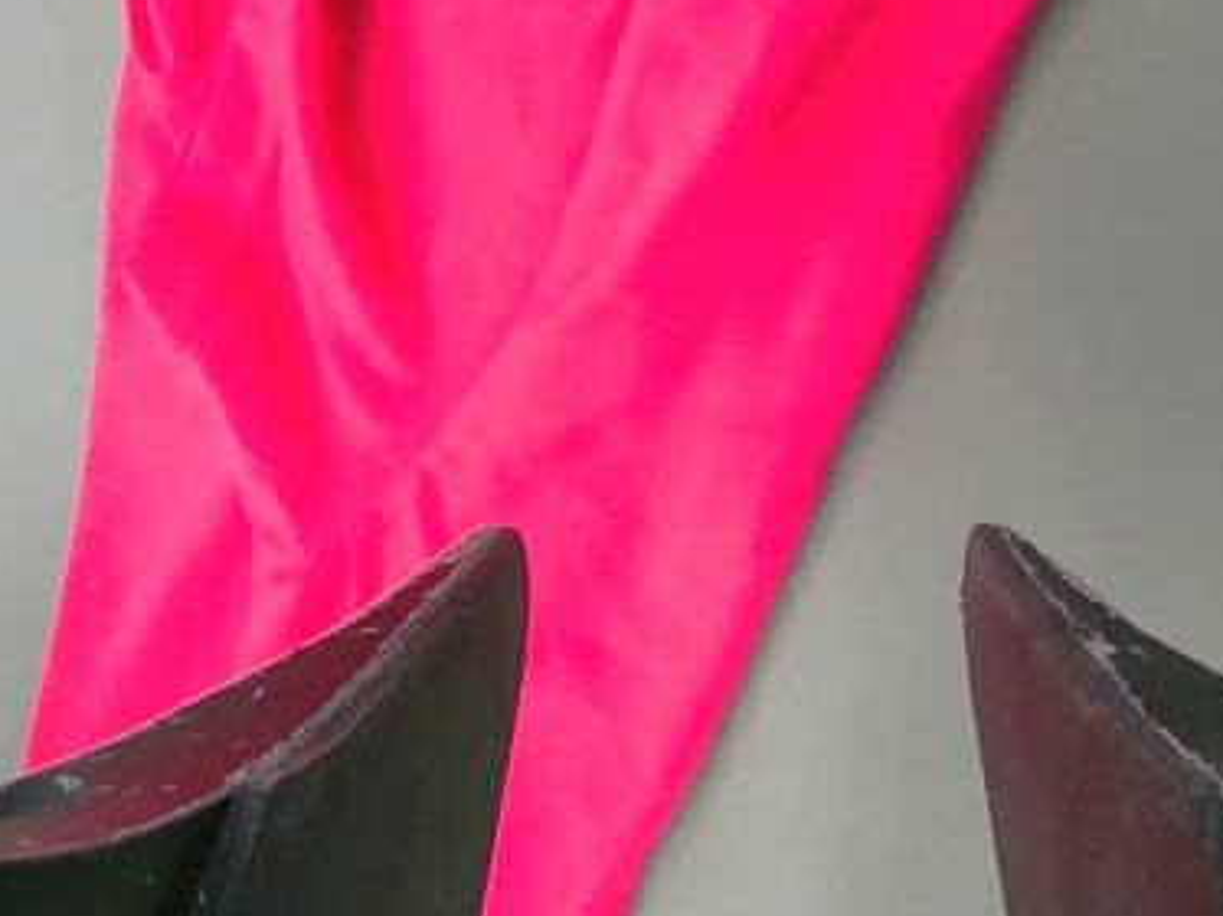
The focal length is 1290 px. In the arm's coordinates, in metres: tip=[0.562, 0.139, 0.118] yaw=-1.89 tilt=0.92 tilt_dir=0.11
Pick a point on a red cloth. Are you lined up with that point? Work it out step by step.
Red cloth: pixel (573, 24)
Spot straight below the gripper: (1004, 460)
Error right in the image ≈ -0.089 m
Error up in the image ≈ 0.085 m
Image right, in the arm's axes = (cos(yaw), sin(yaw)) = (cos(-1.89), sin(-1.89)) = (-0.314, -0.949)
Image up, in the arm's axes = (-sin(yaw), cos(yaw)) = (0.949, -0.314)
Move = error right * image right + error up * image up = -0.089 * (-0.314, -0.949) + 0.085 * (0.949, -0.314) = (0.109, 0.058) m
Goal = tip + move = (0.562, 0.139) + (0.109, 0.058) = (0.671, 0.197) m
Distance to move = sqrt(0.109^2 + 0.058^2) = 0.123 m
Lined up (within 0.02 m)? 0.123 >= 0.02, so no
